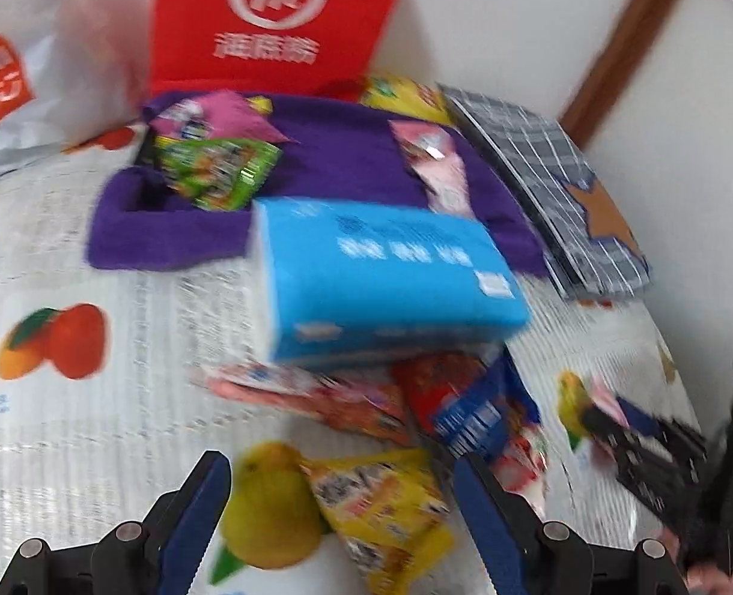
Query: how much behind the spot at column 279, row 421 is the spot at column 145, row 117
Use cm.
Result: roughly 10.9 cm
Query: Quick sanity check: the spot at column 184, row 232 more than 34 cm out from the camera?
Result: no
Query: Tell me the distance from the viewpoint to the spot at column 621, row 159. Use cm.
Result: roughly 53.6 cm
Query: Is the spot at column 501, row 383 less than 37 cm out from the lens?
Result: yes
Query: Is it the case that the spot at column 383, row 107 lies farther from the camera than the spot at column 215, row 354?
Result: yes
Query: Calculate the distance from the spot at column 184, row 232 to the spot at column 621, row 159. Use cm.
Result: roughly 71.1 cm
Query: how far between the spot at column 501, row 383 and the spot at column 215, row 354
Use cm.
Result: roughly 15.5 cm
